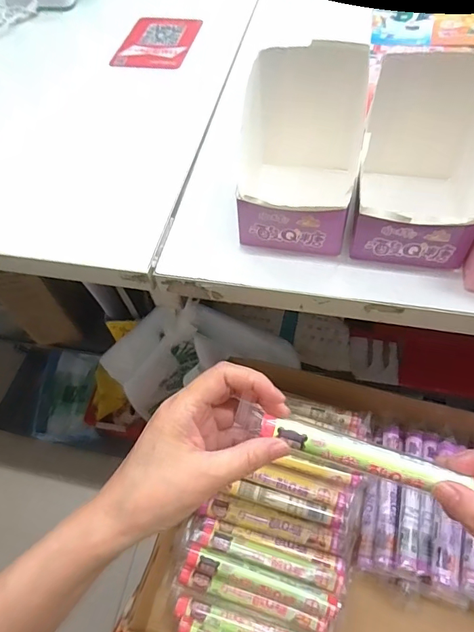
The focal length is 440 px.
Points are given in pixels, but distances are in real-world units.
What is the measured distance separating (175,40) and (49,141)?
28.2 cm

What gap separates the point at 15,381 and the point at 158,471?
104.5 centimetres

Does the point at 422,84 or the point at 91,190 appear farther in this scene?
the point at 91,190

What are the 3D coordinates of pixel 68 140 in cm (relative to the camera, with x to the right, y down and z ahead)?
(-28.3, -29.4, 73.1)

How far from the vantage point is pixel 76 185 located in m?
0.76

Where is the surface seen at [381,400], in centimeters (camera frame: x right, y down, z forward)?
(17.1, 10.0, 51.6)

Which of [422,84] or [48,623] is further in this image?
[422,84]

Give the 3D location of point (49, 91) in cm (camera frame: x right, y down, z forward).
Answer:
(-29.7, -35.5, 68.9)

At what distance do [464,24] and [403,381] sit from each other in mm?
459

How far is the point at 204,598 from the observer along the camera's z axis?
1.347 feet

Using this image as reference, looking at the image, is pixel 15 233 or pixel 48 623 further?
pixel 15 233

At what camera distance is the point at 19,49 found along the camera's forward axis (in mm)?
640

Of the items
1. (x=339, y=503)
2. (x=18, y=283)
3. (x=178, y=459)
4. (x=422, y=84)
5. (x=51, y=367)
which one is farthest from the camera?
(x=51, y=367)

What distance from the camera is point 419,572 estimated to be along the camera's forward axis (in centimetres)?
40.3

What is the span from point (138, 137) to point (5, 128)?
0.21 m

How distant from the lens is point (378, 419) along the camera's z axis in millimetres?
500

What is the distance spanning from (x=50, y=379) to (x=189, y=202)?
2.778 feet

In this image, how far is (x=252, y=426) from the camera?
300mm

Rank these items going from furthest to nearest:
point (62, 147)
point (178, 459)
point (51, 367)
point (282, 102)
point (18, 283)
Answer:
point (51, 367) > point (62, 147) > point (18, 283) > point (282, 102) > point (178, 459)

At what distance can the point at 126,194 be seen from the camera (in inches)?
32.07

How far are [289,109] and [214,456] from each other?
0.28 m

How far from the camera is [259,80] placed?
1.123 feet

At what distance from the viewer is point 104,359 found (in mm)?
669
